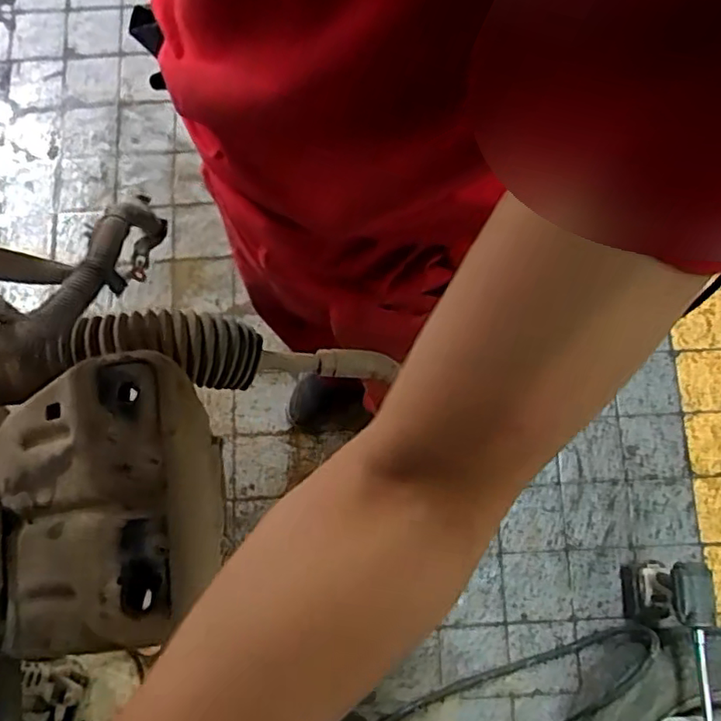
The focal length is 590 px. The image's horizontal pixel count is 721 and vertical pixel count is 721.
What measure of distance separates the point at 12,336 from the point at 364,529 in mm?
232

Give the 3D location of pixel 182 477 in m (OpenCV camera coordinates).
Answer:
(-0.111, 0.075, 0.372)

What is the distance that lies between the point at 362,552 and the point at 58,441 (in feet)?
0.763

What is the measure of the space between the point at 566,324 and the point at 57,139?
191.6 centimetres

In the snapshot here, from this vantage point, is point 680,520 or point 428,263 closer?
point 428,263

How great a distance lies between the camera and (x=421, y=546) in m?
0.238

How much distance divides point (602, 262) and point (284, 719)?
0.213 meters

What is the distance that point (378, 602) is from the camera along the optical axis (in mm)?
237

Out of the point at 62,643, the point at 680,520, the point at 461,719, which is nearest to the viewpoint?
the point at 62,643

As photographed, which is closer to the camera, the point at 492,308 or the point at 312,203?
the point at 492,308

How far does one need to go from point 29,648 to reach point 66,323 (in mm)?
204

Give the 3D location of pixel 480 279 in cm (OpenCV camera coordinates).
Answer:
(4.4, -2.8, 21.5)

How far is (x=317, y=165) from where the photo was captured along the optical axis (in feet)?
1.156

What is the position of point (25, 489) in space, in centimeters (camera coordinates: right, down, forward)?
(-21.4, 8.4, 38.4)

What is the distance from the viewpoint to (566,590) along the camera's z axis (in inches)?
53.32

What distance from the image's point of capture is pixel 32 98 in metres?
1.786

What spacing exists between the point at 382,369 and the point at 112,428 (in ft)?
0.798

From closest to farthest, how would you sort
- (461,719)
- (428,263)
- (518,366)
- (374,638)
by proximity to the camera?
(518,366) → (374,638) → (428,263) → (461,719)

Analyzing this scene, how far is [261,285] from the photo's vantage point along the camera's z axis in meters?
0.925

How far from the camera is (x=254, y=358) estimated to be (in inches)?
18.61

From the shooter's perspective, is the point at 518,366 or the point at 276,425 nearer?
the point at 518,366

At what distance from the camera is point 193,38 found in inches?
15.88

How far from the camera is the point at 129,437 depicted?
368mm
